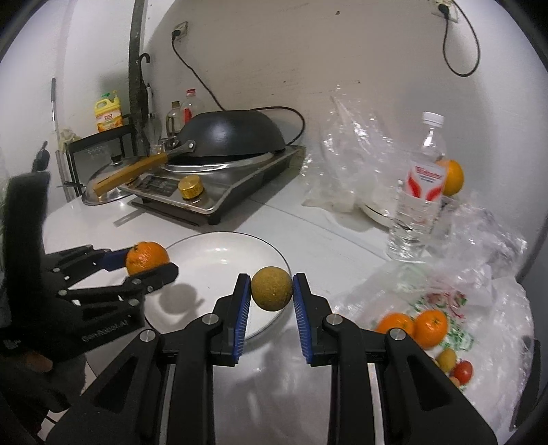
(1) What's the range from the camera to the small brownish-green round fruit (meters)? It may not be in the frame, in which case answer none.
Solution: 0.111m
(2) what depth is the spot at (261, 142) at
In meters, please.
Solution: 0.458m
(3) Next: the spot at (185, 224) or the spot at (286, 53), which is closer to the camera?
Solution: the spot at (185, 224)
